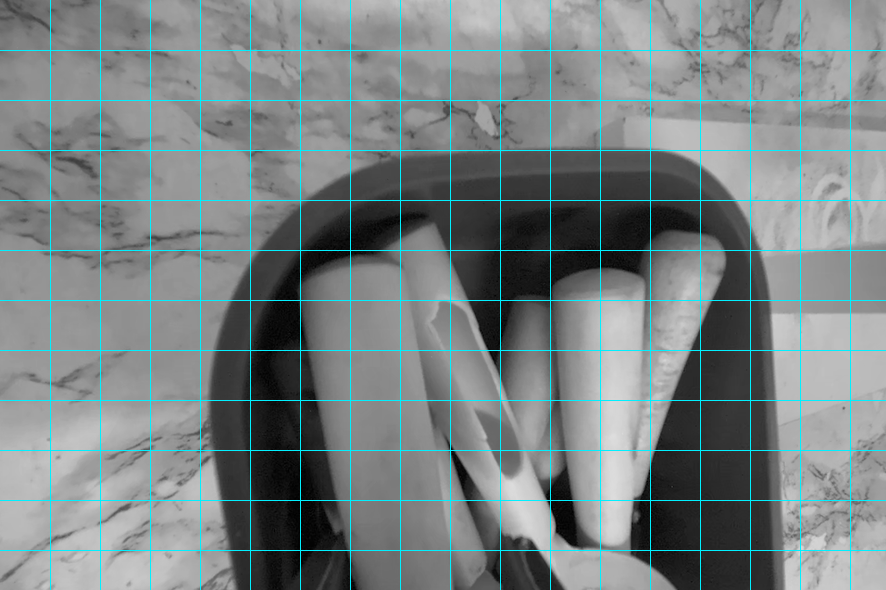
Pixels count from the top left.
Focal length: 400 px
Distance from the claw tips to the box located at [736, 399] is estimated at 121 mm.
